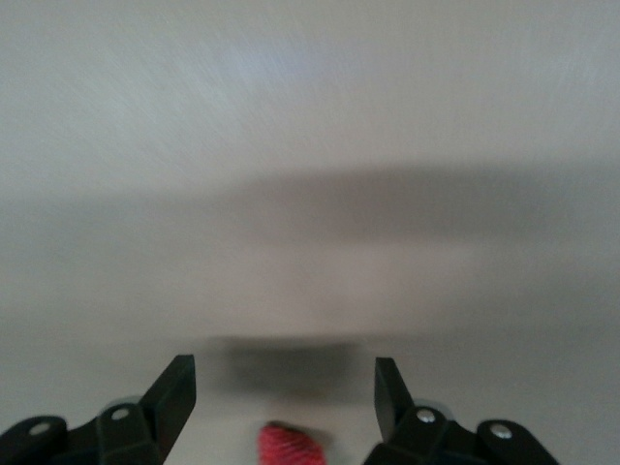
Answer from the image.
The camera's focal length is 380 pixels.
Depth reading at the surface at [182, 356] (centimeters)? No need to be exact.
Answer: 15
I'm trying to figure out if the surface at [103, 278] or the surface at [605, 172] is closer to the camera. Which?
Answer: surface at [605, 172]
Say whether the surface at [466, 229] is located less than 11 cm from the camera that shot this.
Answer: Nope.
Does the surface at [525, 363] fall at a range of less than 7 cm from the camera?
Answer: Nope.
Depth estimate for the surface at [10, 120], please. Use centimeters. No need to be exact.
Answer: 16
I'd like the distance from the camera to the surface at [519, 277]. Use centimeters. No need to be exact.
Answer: 16
